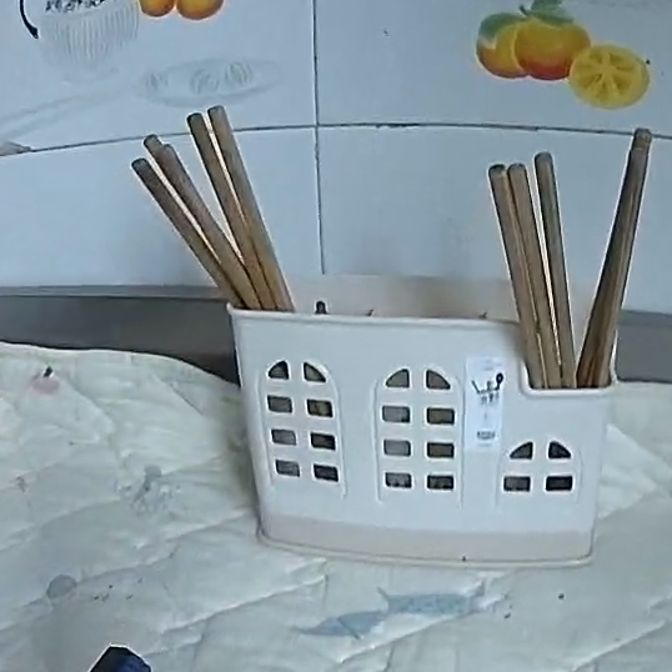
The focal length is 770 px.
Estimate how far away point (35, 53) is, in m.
0.45
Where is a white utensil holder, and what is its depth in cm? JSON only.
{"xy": [395, 426], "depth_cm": 38.6}
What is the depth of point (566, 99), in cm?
40.7
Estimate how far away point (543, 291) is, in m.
0.32
